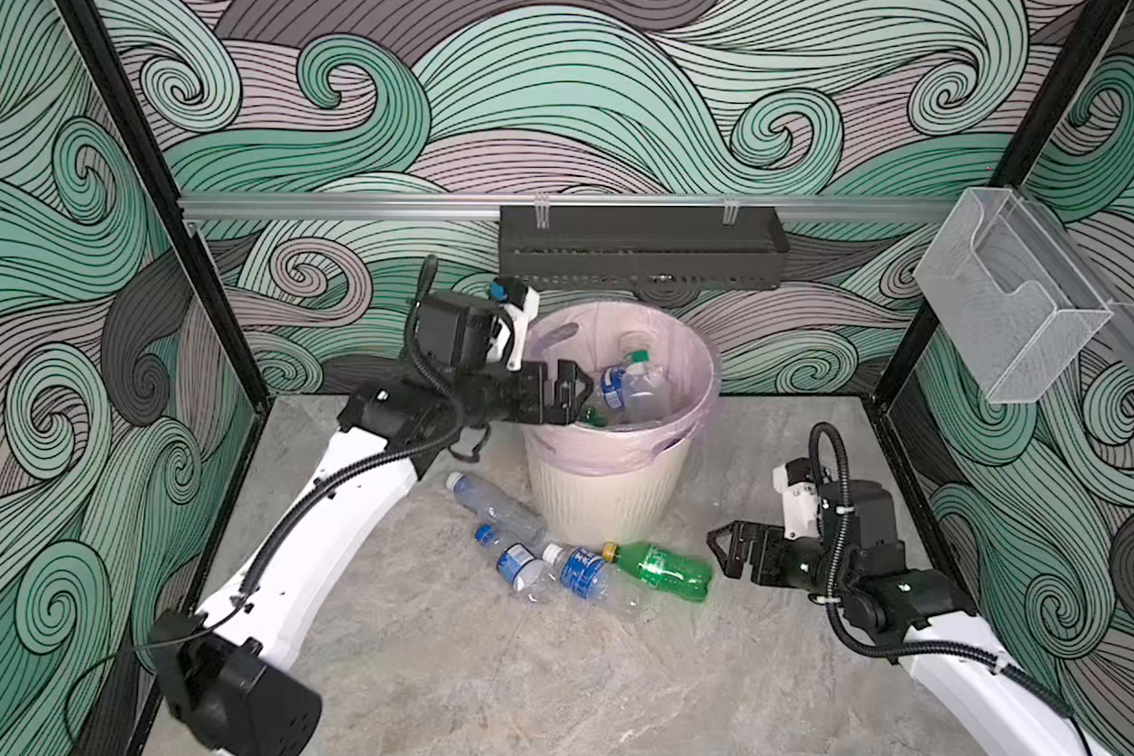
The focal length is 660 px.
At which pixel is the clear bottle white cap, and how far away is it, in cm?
(491, 505), 102.5 cm
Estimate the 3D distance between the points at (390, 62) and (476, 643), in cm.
77.7
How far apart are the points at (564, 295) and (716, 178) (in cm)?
28.9
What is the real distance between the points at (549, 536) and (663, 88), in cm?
64.7
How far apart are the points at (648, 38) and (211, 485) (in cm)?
94.6
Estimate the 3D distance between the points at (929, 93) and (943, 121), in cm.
4.8
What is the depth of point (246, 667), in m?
0.422
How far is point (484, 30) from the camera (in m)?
0.812
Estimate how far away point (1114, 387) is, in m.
0.779
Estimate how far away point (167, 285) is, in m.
0.982
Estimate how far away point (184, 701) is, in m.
0.458
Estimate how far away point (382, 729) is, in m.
0.851
